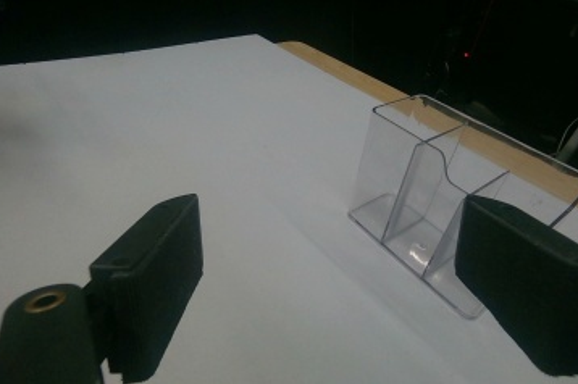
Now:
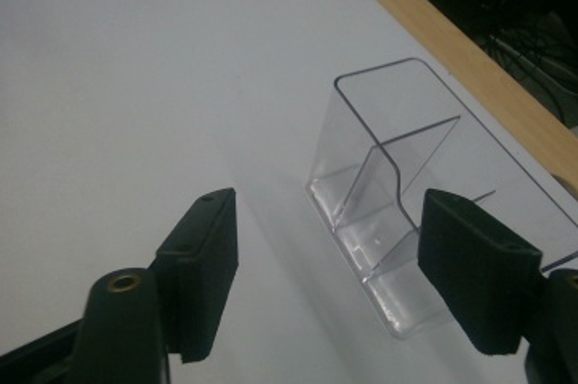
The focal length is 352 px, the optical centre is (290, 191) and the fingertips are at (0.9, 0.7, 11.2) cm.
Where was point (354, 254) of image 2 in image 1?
[405, 258]
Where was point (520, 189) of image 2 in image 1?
[529, 164]
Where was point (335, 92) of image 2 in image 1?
[374, 116]
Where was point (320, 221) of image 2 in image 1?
[368, 239]
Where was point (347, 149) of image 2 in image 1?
[383, 173]
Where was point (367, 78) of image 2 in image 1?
[393, 107]
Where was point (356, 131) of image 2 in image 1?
[398, 141]
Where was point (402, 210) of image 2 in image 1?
[452, 184]
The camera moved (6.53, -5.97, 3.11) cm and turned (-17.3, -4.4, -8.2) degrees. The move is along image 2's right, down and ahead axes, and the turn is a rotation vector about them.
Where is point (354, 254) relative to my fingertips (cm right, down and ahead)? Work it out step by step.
Match in image 1: (405, 258)
Lens distortion: small
Without the rotation = (405, 258) rotated by (17.3, 4.4, 8.2) degrees = (430, 169)
Parallax in y = 169 - 254 = -85 px
Pixels from centre = 169 - 191 = -22 px
Depth = (focal length × move down - pixels from centre × move ahead) / parallax = (352 × (-5.97) - (-22) × 3.11) / (-85) = (-2101.44 - (-68.42)) / (-85) = -2033.02 / (-85) = 23.9 cm
Right of the camera = (x - centre x) × depth / focal length = (354 - 290) × 23.9 / 352 = 4.3 cm
Down from the camera = (y - centre y) × depth / focal length = (254 - 191) × 23.9 / 352 = 4.3 cm
Offset = (right, down, depth) - fingertips = (4.3, 4.3, 23.9) - (0.9, 0.7, 11.2) = (3.4, 3.6, 12.7) cm
Would closing now pinch that exact spot? no
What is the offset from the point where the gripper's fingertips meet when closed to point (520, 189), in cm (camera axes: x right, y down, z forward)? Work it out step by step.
Match in image 1: (529, 164)
Lens distortion: small
Without the rotation = (529, 164) rotated by (17.3, 4.4, 8.2) degrees = (596, 88)
Parallax in y = 88 - 189 = -101 px
Pixels from centre = 88 - 191 = -103 px
Depth = (focal length × move down - pixels from centre × move ahead) / parallax = (352 × (-5.97) - (-103) × 3.11) / (-101) = (-2101.44 - (-320.33)) / (-101) = -1781.11 / (-101) = 17.6 cm
Right of the camera = (x - centre x) × depth / focal length = (520 - 290) × 17.6 / 352 = 11.5 cm
Down from the camera = (y - centre y) × depth / focal length = (189 - 191) × 17.6 / 352 = -0.1 cm
Offset = (right, down, depth) - fingertips = (11.5, -0.1, 17.6) - (0.9, 0.7, 11.2) = (10.6, -0.8, 6.4) cm
Would closing now pinch that exact spot? no
